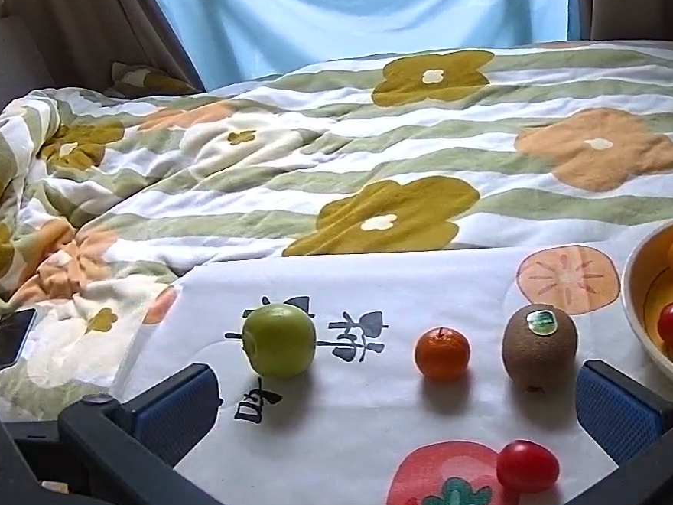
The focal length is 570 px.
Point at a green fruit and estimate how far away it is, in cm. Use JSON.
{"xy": [280, 335], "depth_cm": 38.0}
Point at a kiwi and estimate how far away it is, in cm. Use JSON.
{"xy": [539, 335], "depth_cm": 34.8}
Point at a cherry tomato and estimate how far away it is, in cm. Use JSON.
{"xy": [526, 466], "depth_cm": 29.0}
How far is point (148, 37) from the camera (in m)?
1.587
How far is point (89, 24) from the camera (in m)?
1.547
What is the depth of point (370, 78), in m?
1.317
